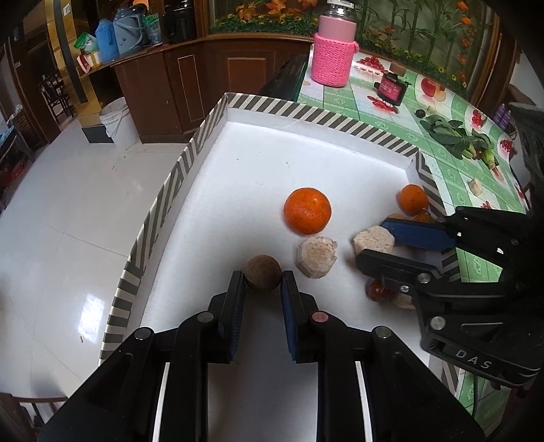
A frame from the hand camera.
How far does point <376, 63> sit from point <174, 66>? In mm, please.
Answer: roughly 1076mm
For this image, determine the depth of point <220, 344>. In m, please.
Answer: It's roughly 0.070m from the lens.
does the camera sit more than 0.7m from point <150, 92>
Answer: Yes.
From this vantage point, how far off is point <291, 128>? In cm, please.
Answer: Maybe 19.9cm.
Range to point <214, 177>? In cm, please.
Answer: It's 16.8cm away.
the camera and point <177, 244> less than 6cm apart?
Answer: No.
